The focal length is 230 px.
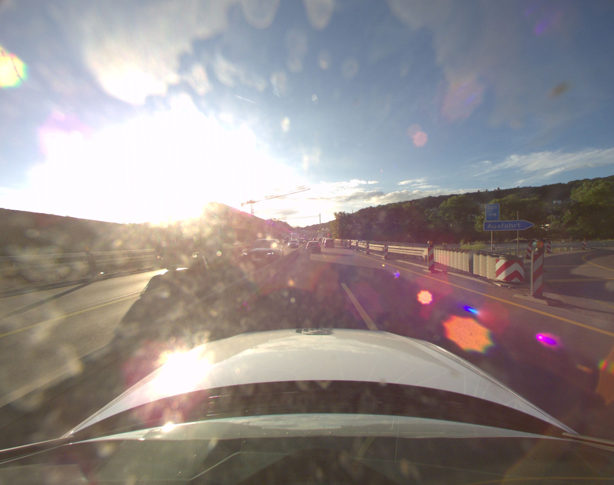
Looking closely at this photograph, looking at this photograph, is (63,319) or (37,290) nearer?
(63,319)

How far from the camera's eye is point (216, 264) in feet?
45.4

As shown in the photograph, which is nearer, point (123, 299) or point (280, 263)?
point (123, 299)

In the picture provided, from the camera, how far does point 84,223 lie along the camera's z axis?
21256 millimetres

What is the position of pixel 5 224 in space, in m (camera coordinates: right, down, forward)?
(-19.96, -1.06, 14.99)

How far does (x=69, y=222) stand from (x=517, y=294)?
29.9m

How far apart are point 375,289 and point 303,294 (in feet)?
7.48

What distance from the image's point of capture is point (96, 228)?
21.6 m

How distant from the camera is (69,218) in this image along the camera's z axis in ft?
67.2

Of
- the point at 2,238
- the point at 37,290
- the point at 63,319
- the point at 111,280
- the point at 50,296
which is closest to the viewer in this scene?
the point at 63,319

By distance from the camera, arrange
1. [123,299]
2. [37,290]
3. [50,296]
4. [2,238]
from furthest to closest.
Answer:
[2,238]
[37,290]
[50,296]
[123,299]

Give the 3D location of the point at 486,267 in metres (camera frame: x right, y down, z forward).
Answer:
(6.25, 0.94, 8.21)

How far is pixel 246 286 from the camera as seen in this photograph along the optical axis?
6.05m

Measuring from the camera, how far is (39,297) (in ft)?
22.0

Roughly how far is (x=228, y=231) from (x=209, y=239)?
265cm

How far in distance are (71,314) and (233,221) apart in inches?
465

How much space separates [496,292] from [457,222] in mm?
7655

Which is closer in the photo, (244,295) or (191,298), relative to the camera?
(244,295)

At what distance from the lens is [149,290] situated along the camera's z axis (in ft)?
24.2

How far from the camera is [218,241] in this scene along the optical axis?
1385cm

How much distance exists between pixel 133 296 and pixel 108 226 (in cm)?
2370

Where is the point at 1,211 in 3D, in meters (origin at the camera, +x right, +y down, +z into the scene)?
(-21.61, -2.07, 16.02)

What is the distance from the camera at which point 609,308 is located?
4.96m
